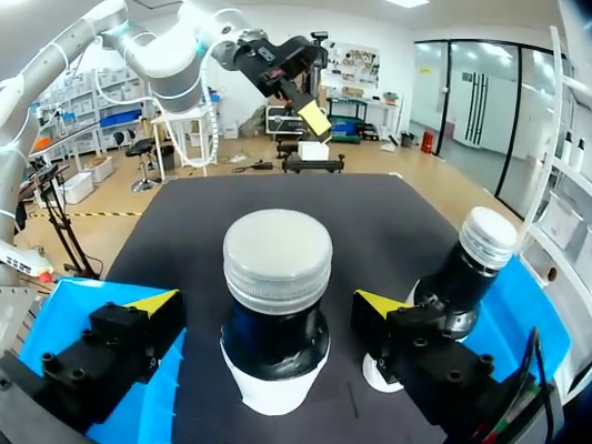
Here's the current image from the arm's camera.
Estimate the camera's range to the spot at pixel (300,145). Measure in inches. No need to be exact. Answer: Roughly 96 in.
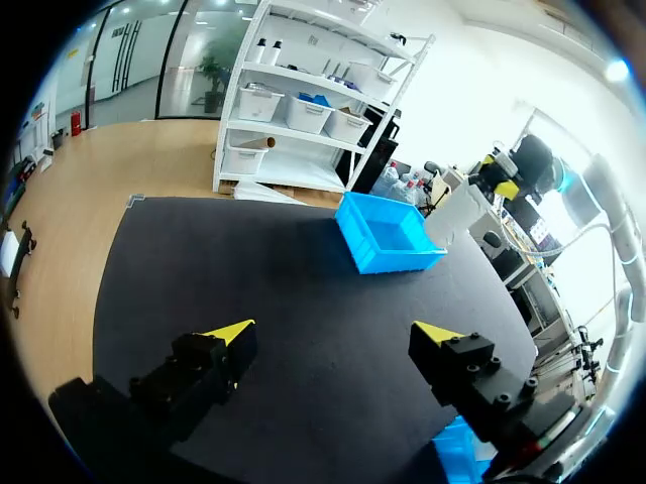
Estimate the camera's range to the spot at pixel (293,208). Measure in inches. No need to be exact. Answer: Roughly 18 in.
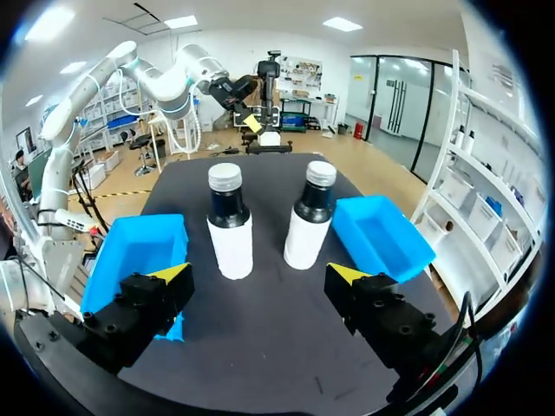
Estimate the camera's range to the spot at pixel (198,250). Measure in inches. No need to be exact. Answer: Roughly 14 in.
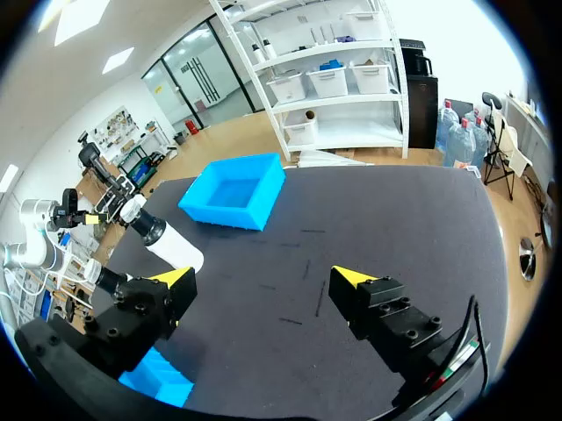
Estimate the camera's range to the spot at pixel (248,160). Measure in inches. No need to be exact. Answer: Roughly 18 in.
